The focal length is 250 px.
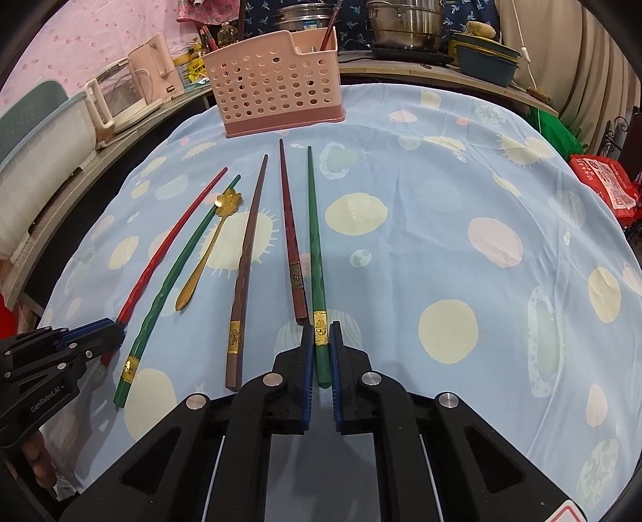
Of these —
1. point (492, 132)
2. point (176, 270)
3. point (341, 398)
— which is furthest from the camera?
point (492, 132)

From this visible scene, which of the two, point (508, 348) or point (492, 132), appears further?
point (492, 132)

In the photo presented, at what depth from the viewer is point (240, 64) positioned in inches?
9.12

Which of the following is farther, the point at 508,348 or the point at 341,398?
the point at 508,348

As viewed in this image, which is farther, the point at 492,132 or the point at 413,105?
the point at 413,105

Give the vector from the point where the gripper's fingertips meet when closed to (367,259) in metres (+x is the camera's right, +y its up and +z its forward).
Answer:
(0.027, 0.043, 0.025)

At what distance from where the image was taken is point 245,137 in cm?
30.3

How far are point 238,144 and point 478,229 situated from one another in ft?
0.988

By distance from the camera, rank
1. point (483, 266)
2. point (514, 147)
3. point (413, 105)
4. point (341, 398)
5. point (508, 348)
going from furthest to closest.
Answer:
point (413, 105)
point (514, 147)
point (483, 266)
point (508, 348)
point (341, 398)

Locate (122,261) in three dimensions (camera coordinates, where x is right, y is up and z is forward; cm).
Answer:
(-20.4, 0.9, 19.3)

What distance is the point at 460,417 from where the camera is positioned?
5.3cm

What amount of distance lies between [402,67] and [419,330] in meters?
0.719

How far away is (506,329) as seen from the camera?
110 mm

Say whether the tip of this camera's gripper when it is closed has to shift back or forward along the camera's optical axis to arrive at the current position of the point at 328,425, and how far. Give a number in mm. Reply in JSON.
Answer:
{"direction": "back", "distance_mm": 28}

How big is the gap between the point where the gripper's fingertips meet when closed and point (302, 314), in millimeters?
18

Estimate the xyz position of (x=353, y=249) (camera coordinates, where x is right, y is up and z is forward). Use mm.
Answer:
(20, 13, 161)

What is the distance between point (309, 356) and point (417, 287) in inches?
3.10

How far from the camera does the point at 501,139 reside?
0.697 ft

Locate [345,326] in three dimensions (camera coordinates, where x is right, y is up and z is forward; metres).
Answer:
(0.012, -0.030, 0.131)

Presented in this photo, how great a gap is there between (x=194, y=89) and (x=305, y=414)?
80.6 cm

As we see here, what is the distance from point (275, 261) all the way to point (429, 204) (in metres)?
0.124

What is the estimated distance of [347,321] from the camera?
13.3 centimetres

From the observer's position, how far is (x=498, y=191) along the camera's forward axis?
17.0 centimetres

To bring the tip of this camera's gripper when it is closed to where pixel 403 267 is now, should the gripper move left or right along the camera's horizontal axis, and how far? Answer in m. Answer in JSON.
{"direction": "right", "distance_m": 0.048}

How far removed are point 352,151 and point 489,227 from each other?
155 mm

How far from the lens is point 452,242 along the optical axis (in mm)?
152

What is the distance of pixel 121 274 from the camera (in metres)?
0.183
